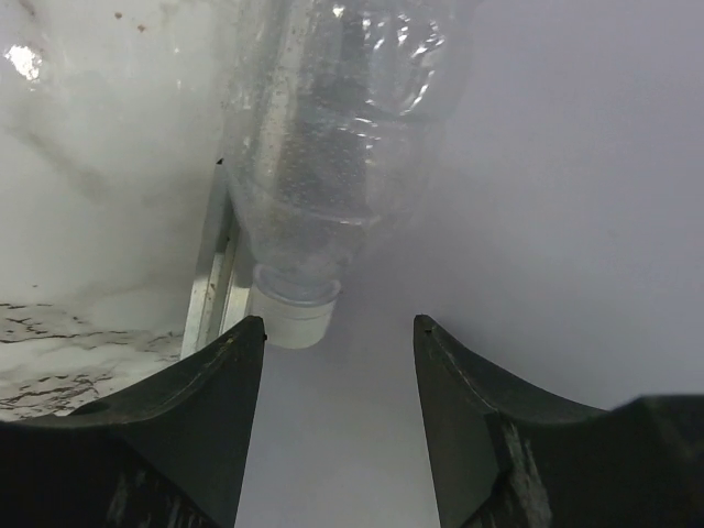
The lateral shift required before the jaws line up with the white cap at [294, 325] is 0.015 meters left.
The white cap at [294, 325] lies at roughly 0.147 meters from the camera.
